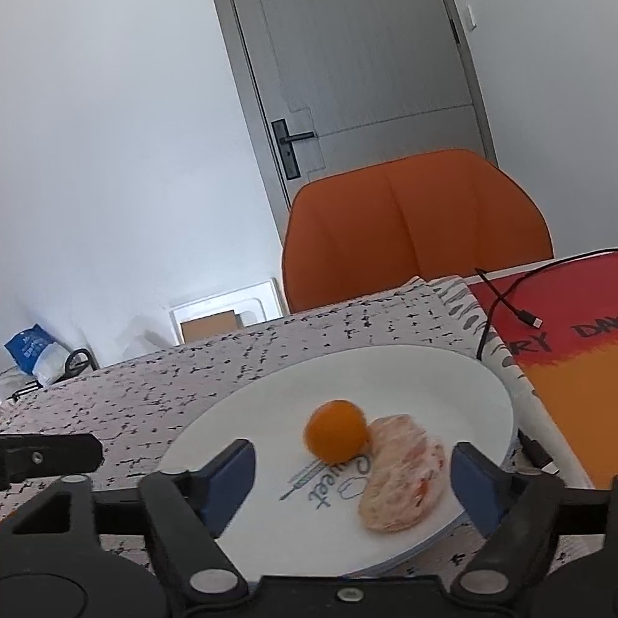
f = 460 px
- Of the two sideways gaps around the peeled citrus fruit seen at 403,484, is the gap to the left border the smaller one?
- No.
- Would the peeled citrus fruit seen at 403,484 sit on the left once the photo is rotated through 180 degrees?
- Yes.
